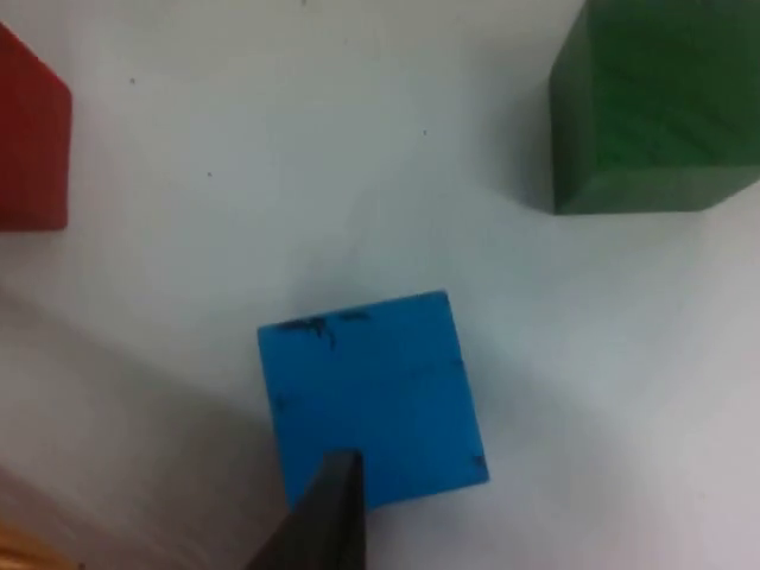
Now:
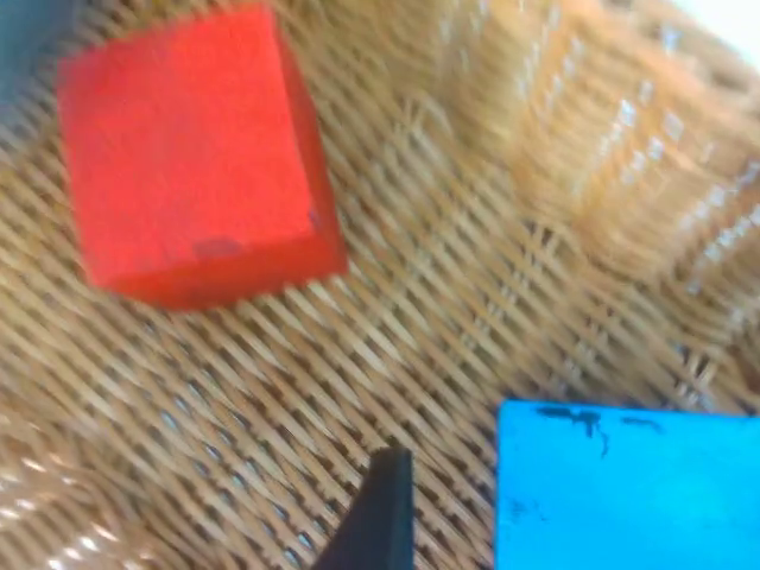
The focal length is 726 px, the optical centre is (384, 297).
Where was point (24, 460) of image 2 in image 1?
out of view
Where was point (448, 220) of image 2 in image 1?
out of view
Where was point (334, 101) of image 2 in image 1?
out of view
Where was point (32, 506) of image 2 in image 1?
out of view
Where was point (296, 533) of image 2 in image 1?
out of view
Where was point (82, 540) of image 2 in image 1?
out of view
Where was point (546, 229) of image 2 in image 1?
out of view
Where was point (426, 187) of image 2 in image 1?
out of view
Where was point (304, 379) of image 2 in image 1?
out of view
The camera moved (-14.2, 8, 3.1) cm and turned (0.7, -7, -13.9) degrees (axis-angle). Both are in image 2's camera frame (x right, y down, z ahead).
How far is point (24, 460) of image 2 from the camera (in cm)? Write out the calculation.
Match in image 1: out of view, so can't triangulate
Depth by eye ≈ 18.8 cm
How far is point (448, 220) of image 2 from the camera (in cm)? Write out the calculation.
Match in image 1: out of view, so can't triangulate
Depth by eye ≈ 19.4 cm
